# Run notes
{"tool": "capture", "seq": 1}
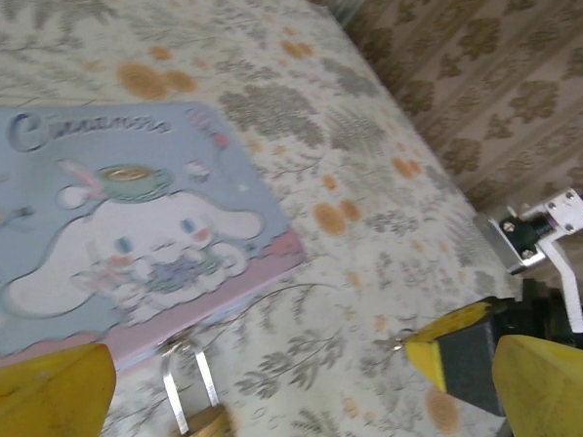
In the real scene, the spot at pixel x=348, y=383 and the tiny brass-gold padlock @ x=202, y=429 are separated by 13 centimetres, point to point.
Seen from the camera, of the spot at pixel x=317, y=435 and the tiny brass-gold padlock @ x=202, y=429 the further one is the spot at pixel x=317, y=435.
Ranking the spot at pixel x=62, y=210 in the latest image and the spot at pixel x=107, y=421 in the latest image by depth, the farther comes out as the spot at pixel x=107, y=421 in the latest image.
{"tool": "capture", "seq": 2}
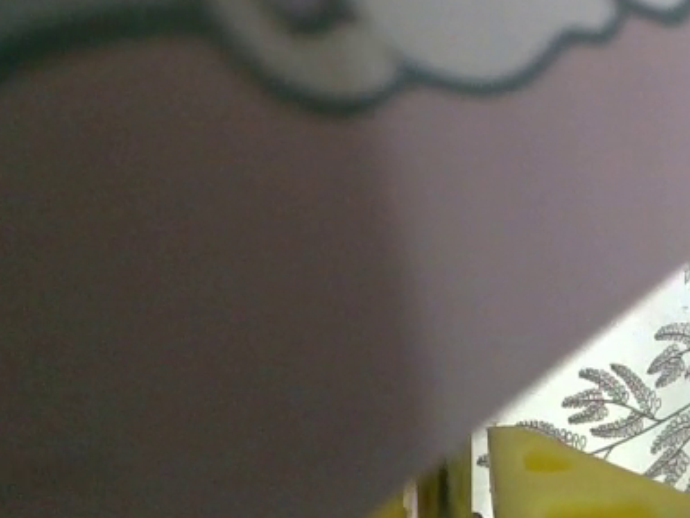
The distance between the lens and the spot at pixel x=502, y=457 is 8 centimetres.
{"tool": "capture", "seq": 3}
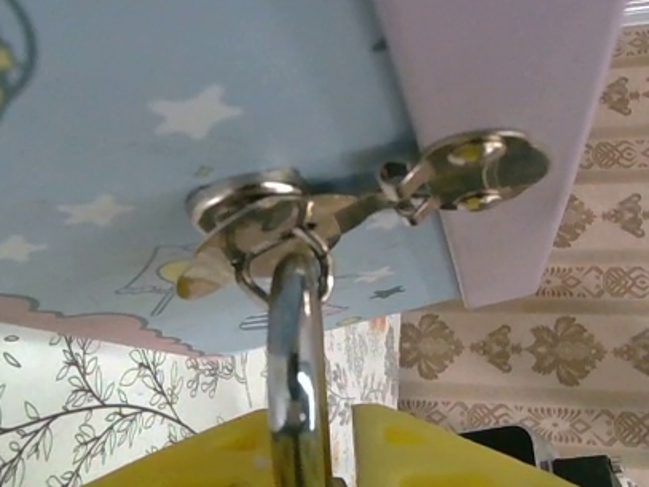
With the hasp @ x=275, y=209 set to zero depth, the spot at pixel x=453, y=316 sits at 60 centimetres.
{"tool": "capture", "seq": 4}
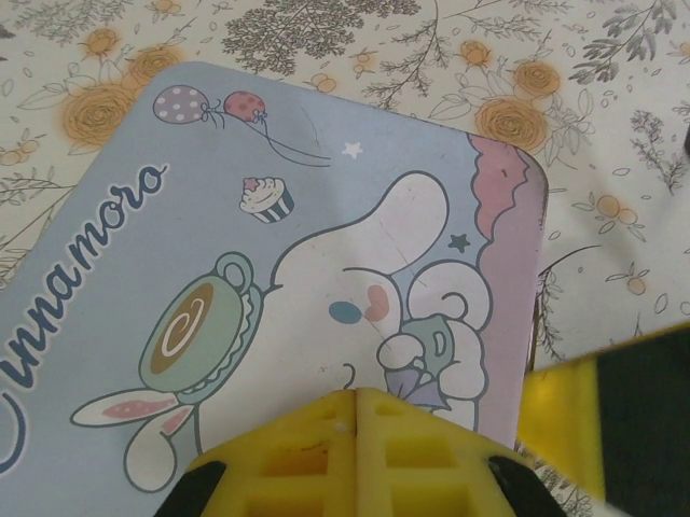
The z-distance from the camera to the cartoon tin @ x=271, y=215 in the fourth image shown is 11 centimetres.
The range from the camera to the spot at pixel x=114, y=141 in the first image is 20 centimetres.
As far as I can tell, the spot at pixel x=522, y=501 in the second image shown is 7 centimetres from the camera.
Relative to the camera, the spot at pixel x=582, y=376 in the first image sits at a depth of 7 centimetres.
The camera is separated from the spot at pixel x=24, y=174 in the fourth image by 21 centimetres.
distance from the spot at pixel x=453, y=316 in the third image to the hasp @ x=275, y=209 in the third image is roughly 62 centimetres
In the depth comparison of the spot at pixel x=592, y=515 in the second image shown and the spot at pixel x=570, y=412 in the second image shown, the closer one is the spot at pixel x=592, y=515 in the second image shown.
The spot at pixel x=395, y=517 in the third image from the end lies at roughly 7 centimetres from the camera.
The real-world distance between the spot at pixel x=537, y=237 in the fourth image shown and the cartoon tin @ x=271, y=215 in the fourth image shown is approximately 7 centimetres.
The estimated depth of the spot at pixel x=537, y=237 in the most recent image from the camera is 11 centimetres.
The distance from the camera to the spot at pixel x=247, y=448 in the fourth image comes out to 7 centimetres.
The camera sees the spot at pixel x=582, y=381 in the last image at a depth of 11 centimetres.
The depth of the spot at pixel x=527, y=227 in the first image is 20 centimetres.
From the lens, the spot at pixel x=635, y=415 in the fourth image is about 10 centimetres away.
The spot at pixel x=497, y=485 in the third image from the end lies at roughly 7 centimetres from the camera.
